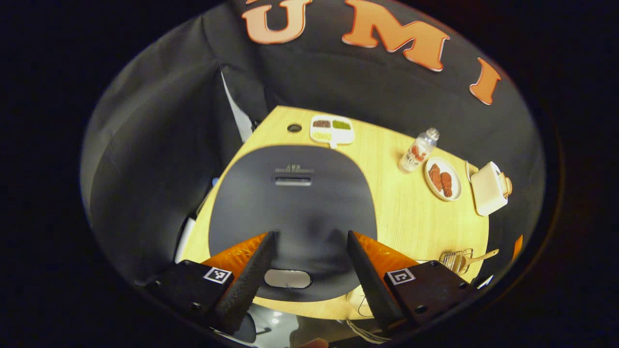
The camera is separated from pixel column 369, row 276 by 8 cm.
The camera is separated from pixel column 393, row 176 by 42 cm.
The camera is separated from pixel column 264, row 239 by 14 cm.
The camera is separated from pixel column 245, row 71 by 62 cm.
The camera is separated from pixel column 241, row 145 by 120 cm.
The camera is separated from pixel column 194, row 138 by 64 cm.
